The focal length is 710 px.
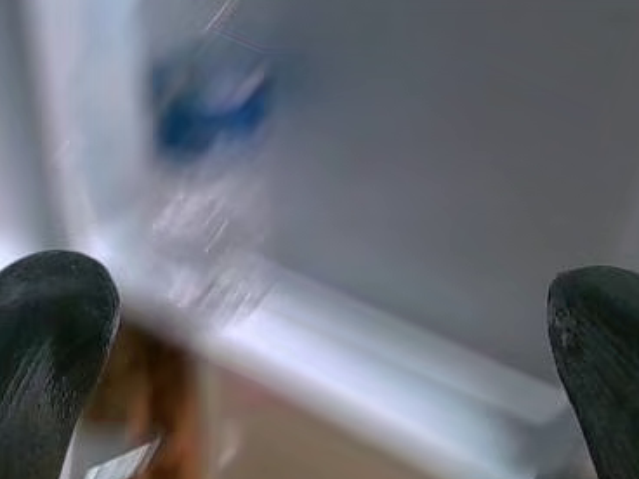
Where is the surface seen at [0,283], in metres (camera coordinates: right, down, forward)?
(-0.039, 0.005, 0.084)

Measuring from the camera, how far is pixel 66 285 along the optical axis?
8.6cm

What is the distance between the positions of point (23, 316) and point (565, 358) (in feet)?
0.233

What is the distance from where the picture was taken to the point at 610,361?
0.284ft

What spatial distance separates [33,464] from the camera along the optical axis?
0.075m

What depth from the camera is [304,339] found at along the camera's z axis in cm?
39.0

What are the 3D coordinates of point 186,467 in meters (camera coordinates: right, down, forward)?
(-0.075, 0.129, 0.398)

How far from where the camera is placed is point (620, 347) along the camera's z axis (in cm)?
8.5

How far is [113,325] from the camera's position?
0.330 feet

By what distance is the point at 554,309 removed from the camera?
0.104 m

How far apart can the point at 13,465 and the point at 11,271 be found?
0.027 metres

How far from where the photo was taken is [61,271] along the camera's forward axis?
89mm

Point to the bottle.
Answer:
[204,111]
